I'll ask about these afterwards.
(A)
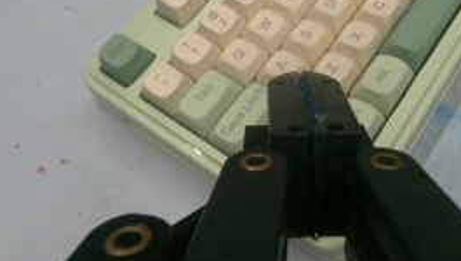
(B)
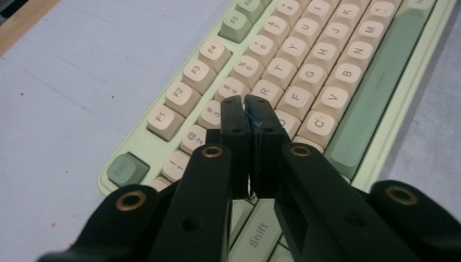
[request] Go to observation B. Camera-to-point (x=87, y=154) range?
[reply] Somewhere near 19.0 centimeters.
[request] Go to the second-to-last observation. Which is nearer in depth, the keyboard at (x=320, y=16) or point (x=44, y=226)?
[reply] The keyboard at (x=320, y=16), it seems.
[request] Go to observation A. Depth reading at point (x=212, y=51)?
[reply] I'd estimate 16.7 centimeters.
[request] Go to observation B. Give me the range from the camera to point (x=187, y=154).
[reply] That's 14.0 centimeters.
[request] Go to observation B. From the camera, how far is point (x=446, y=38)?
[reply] Estimated at 17.1 centimeters.
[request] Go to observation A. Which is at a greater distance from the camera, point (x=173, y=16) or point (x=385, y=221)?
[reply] Looks like point (x=173, y=16).
